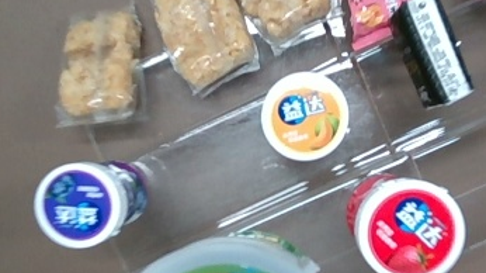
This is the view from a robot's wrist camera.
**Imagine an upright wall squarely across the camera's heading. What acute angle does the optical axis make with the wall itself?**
5°

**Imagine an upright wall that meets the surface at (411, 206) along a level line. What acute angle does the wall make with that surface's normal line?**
1°

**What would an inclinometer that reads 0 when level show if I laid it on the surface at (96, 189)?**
4°

